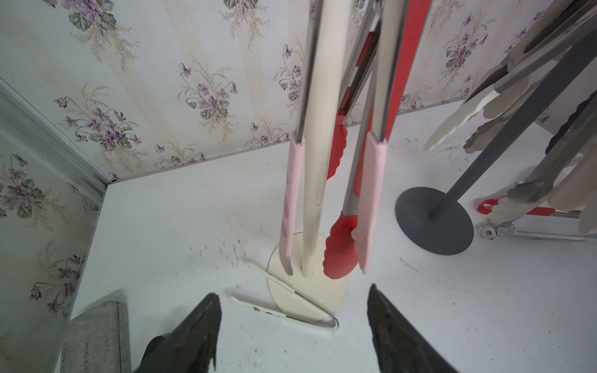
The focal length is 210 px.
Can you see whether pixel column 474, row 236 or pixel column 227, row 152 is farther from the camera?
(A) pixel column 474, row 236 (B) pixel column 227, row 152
B

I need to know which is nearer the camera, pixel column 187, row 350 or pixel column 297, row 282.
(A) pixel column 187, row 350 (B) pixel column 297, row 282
A

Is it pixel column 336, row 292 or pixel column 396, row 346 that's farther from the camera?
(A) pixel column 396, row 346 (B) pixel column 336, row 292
B

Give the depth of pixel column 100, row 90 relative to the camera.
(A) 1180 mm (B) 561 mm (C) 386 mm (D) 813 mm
C

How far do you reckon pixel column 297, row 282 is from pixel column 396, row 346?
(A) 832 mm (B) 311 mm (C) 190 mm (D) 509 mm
B

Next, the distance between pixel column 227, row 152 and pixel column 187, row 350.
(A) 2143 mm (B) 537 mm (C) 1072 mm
B

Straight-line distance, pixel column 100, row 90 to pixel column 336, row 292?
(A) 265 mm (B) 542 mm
B

